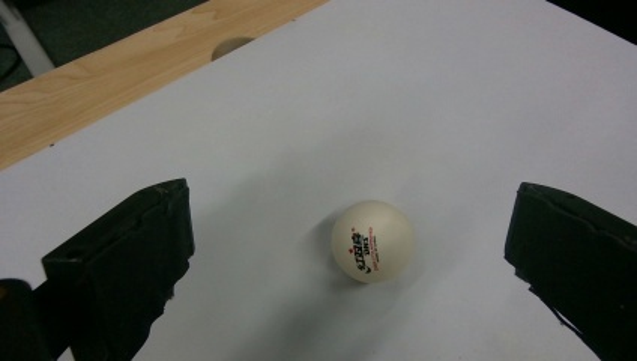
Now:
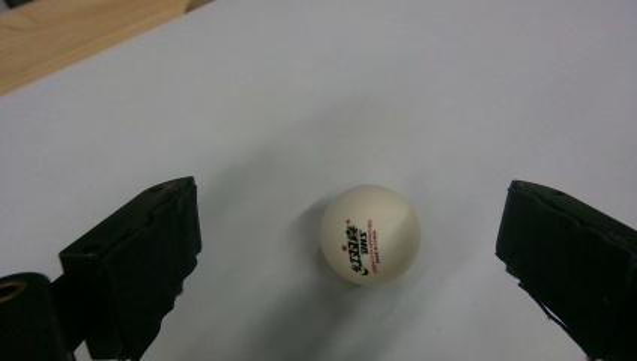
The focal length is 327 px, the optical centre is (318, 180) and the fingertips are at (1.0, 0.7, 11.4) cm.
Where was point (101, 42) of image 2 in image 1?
[142, 86]
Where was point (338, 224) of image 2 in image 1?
[346, 232]
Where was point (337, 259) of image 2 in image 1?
[345, 260]
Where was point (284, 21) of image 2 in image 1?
[298, 62]
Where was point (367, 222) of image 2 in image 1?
[368, 229]
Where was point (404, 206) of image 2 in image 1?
[400, 216]
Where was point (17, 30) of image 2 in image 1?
[75, 79]
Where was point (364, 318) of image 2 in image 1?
[368, 312]
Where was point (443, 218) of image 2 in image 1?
[438, 227]
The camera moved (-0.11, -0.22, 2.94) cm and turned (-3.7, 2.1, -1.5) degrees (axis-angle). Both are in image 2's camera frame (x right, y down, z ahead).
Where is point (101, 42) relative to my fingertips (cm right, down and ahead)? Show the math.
Match in image 1: (142, 86)
Lens distortion: small
Corrected for the turn = (142, 86) rotated by (3.7, -2.1, 1.5) degrees = (125, 55)
Disparity in x = 125 - 101 = 24 px
Pixels from centre = 125 - 318 = -193 px
Depth = (focal length · move right - pixels from centre · move ahead) / disparity = (327 · (-0.11) - (-193) · 2.94) / 24 = (-35.97 - (-567.42)) / 24 = 531.45 / 24 = 22.1 cm
Right of the camera ≈ -14.8 cm
Down from the camera ≈ -9.4 cm
From the fingertips = (right, down, depth) - fingertips = (-14.8, -9.4, 22.1) - (1.0, 0.7, 11.4) = (-15.8, -10.1, 10.7) cm
Would the fingertips close on that exact spot? no
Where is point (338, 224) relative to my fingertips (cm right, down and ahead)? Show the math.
Match in image 1: (346, 232)
Lens distortion: small
Corrected for the turn = (346, 232) rotated by (3.7, -2.1, 1.5) degrees = (333, 211)
Disparity in y = 211 - 224 = -13 px
Pixels from centre = 211 - 180 = 31 px
Depth = (focal length · move down - pixels from centre · move ahead) / disparity = (327 · (-0.22) - 31 · 2.94) / (-13) = (-71.94 - 91.14) / (-13) = -163.08 / (-13) = 12.5 cm
Right of the camera = (x - centre x) · depth / focal length = (338 - 318) · 12.5 / 327 = 0.8 cm
Down from the camera = (y - centre y) · depth / focal length = (224 - 180) · 12.5 / 327 = 1.7 cm
From the fingertips = (right, down, depth) - fingertips = (0.8, 1.7, 12.5) - (1.0, 0.7, 11.4) = (-0.2, 1.0, 1.1) cm
Would the fingertips close on that exact spot? maybe
